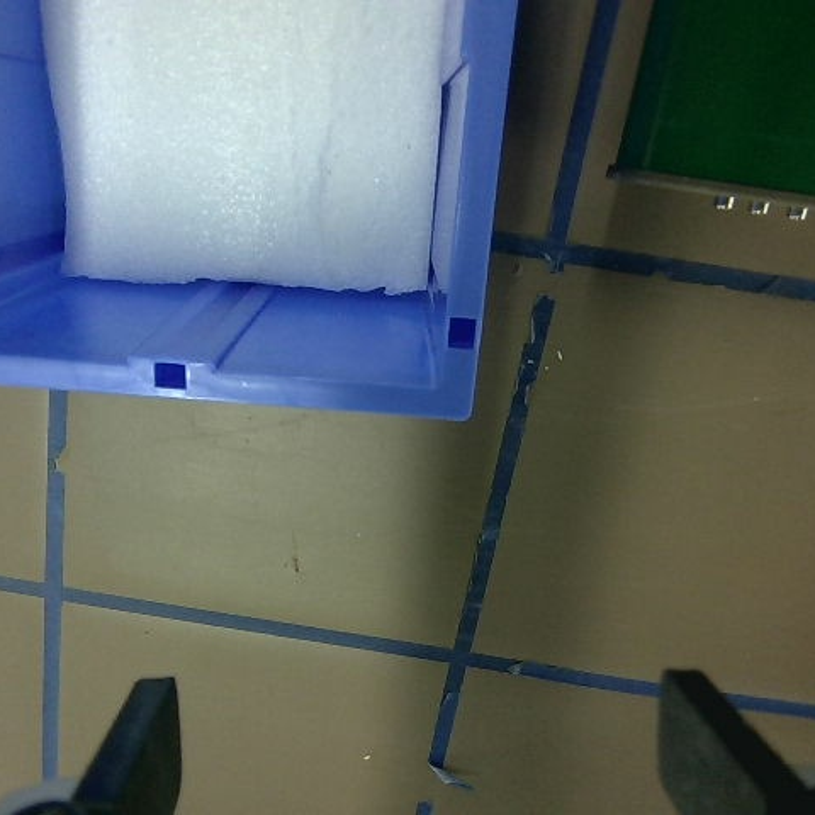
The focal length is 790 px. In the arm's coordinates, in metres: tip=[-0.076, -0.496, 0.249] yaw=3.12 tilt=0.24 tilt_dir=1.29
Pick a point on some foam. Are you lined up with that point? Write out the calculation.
Foam: pixel (250, 140)
Where the gripper would land: (407, 357)
Gap right in the image ≈ -0.069 m
Gap up in the image ≈ 0.106 m
Image right, in the arm's axes = (cos(yaw), sin(yaw)) = (cos(3.12), sin(3.12)) = (-1.000, 0.022)
Image up, in the arm's axes = (-sin(yaw), cos(yaw)) = (-0.022, -1.000)
Move = gap right × image right + gap up × image up = -0.069 × (-1.000, 0.022) + 0.106 × (-0.022, -1.000) = (0.067, -0.108) m
New position = tip + move = (-0.076, -0.496) + (0.067, -0.108) = (-0.009, -0.604) m
Length of the move = √(0.067² + (-0.108)²) = 0.127 m
Lined up (within 0.02 m)? 0.127 ≥ 0.02, so no
